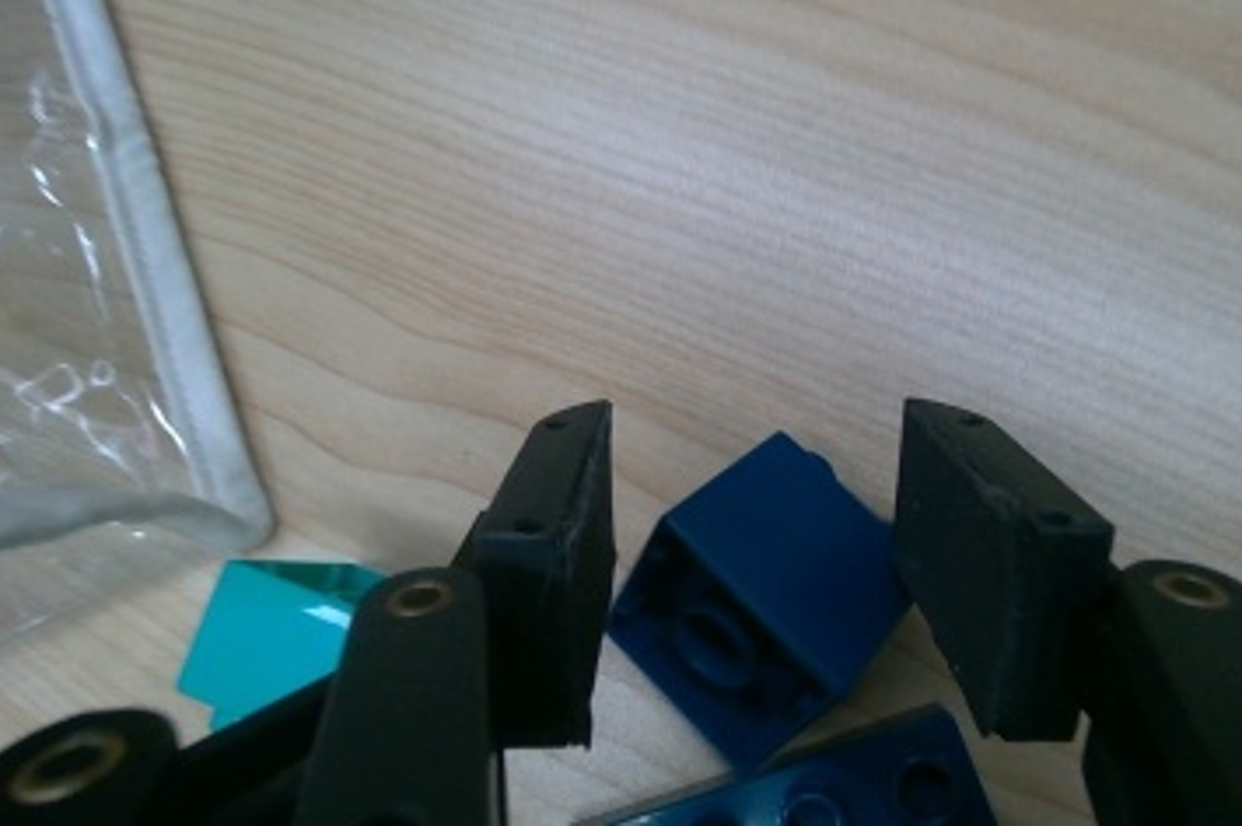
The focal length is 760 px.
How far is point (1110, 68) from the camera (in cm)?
13.5
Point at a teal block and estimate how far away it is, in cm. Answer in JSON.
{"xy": [274, 628], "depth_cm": 10.3}
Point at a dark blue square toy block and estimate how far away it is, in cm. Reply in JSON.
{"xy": [760, 603], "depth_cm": 10.5}
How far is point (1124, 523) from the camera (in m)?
0.118
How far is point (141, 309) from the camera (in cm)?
15.6
